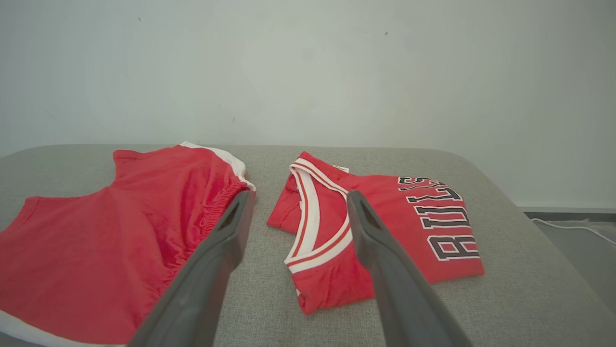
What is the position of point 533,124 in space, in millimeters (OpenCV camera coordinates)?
(607, -134, 612)

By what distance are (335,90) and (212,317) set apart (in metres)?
0.59

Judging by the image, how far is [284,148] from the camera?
1.576 ft

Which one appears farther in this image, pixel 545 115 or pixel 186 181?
pixel 545 115

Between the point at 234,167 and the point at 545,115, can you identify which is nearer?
the point at 234,167

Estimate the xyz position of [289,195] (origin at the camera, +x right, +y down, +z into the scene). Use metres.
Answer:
(-0.024, 0.030, 0.322)

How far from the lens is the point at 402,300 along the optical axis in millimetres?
62

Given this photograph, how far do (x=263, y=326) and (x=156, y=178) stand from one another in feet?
0.90

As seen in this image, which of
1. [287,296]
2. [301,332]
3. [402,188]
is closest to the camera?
[301,332]

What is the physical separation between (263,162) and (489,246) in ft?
1.12

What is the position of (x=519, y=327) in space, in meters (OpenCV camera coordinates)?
(0.185, 0.135, 0.197)

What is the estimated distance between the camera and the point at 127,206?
27.9 cm

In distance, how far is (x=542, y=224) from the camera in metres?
0.78

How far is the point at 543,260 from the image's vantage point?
10.22 inches

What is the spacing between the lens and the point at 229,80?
1.925 feet

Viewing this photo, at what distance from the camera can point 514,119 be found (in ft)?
2.00

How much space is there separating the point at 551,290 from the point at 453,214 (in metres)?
0.12

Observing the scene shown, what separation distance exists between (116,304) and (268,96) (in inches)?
20.33

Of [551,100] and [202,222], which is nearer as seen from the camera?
[202,222]

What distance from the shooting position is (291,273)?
0.707 feet

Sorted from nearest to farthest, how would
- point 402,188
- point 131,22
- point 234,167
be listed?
point 402,188, point 234,167, point 131,22

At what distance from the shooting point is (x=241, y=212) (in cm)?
9.4

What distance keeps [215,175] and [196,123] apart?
39.0 centimetres
